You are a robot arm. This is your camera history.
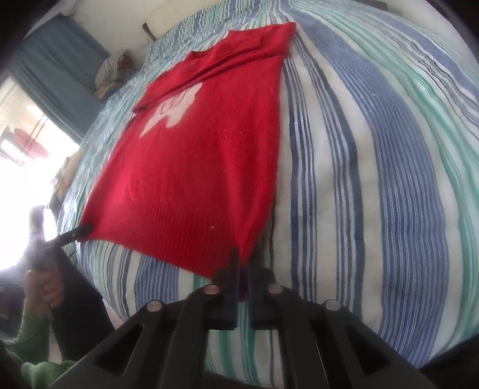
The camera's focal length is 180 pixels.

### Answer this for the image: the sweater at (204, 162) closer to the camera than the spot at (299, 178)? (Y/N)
N.

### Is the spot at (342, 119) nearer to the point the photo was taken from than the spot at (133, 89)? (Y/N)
Y.

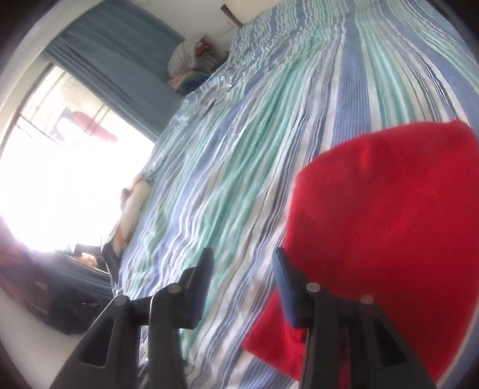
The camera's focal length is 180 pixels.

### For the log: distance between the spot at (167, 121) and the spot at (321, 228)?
1781 millimeters.

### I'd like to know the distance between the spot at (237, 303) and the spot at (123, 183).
2208 millimeters.

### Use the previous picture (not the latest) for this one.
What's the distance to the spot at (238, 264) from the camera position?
99 millimeters.

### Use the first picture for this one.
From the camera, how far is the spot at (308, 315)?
60 millimeters.

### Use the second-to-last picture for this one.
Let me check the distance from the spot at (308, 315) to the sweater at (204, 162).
133 millimeters.

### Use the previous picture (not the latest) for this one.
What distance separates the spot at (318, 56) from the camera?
161 millimeters.

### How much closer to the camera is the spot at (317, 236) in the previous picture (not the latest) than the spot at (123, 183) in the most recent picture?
1755 millimeters.

